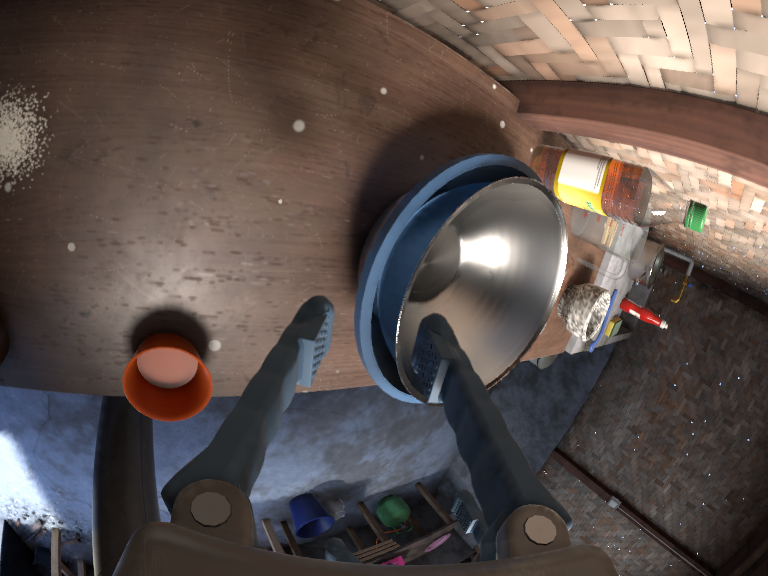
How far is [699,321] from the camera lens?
1.29 meters

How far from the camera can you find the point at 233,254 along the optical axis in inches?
11.63

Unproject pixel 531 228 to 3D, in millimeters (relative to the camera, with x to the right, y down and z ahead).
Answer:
(184, -74, 385)

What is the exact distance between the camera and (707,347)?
1231mm

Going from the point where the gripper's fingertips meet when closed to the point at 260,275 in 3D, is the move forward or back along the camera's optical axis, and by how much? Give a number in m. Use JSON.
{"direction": "forward", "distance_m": 0.144}

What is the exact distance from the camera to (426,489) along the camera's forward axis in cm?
244.1

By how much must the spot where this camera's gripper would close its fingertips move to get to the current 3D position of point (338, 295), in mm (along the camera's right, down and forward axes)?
(-47, -16, 203)

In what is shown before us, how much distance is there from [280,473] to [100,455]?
1.33m

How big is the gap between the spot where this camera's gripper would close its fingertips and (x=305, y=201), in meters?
0.19

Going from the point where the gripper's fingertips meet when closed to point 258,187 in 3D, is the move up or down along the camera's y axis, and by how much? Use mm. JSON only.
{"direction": "up", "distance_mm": 116}

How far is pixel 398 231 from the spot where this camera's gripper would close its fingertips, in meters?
0.11

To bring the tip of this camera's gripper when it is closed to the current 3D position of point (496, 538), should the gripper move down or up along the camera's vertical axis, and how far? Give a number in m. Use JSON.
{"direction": "down", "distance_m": 0.039}

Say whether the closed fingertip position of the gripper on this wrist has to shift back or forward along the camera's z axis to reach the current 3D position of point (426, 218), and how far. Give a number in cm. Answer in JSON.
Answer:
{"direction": "forward", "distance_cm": 10.7}

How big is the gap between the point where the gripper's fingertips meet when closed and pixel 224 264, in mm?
195

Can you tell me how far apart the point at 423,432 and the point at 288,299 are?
210.1 cm

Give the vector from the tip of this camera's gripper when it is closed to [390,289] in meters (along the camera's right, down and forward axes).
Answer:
(0.011, -0.023, 0.114)

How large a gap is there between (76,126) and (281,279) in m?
0.25

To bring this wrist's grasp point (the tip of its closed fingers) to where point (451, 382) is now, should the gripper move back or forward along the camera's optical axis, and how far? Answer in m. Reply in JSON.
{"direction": "back", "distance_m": 0.040}

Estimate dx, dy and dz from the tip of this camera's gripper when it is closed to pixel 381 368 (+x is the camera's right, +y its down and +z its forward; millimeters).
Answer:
(3, 57, 155)

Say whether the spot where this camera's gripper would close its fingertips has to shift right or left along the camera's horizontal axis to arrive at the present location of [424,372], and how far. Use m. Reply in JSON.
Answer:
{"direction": "right", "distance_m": 0.025}
